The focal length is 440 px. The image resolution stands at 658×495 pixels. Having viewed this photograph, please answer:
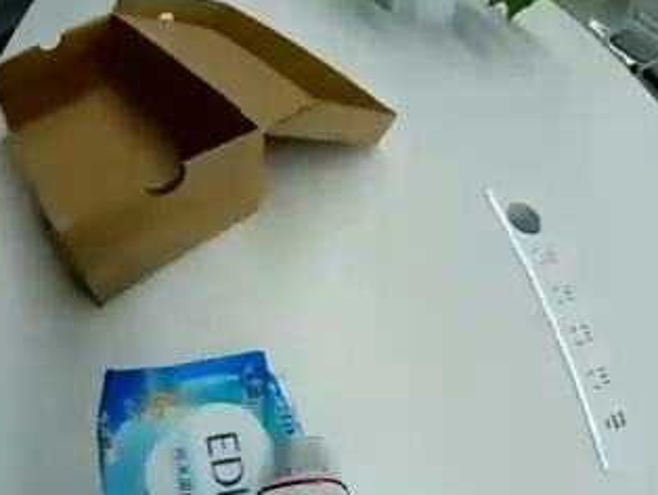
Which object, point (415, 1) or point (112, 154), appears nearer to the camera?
point (112, 154)

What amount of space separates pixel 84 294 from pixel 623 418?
18.21 inches

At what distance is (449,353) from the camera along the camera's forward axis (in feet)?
1.04

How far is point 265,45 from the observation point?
48.0 cm

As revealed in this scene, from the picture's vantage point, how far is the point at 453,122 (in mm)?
483

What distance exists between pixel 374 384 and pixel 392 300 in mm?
70

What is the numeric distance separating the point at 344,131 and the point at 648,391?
14.42 inches

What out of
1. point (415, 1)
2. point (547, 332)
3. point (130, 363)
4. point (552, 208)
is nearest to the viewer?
point (130, 363)

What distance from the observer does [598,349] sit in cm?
33.9

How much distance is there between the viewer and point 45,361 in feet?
0.88

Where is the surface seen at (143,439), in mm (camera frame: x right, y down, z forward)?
(-103, 104, 213)

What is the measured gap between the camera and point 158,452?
208 mm

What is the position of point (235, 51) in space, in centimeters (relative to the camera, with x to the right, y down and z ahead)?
(-10.1, -22.6, 46.1)

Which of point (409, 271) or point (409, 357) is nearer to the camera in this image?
point (409, 357)

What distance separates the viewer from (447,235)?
382 mm

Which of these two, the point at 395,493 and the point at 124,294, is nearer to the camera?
the point at 395,493

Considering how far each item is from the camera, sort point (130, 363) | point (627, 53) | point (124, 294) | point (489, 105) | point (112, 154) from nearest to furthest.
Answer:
point (130, 363) < point (124, 294) < point (112, 154) < point (489, 105) < point (627, 53)

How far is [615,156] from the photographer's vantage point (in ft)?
1.71

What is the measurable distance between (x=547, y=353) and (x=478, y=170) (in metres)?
0.20

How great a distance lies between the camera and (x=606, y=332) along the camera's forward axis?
13.80 inches

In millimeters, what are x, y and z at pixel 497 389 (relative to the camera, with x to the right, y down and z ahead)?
(129, 103, 305)

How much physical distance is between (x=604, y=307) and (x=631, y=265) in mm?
88

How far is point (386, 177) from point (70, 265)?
290mm
